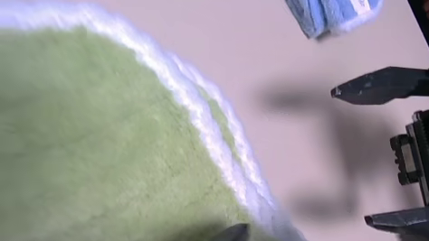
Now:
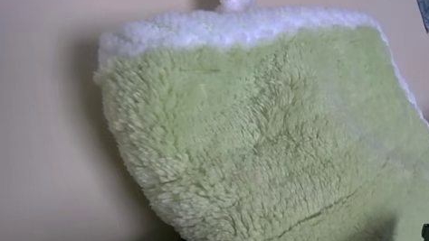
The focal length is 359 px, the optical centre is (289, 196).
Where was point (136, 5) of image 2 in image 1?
out of view
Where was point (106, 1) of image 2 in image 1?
out of view
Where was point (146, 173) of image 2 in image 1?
out of view
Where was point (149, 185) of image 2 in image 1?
out of view
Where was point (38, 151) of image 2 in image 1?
out of view
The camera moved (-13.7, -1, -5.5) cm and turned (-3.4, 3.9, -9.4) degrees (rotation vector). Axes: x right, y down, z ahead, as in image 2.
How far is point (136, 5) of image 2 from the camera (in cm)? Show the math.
Same point in image 1: out of view, so can't triangulate
Estimated depth ≈ 10.4 cm
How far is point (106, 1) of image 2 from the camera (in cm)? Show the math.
Same point in image 1: out of view, so can't triangulate
Estimated depth ≈ 9.8 cm
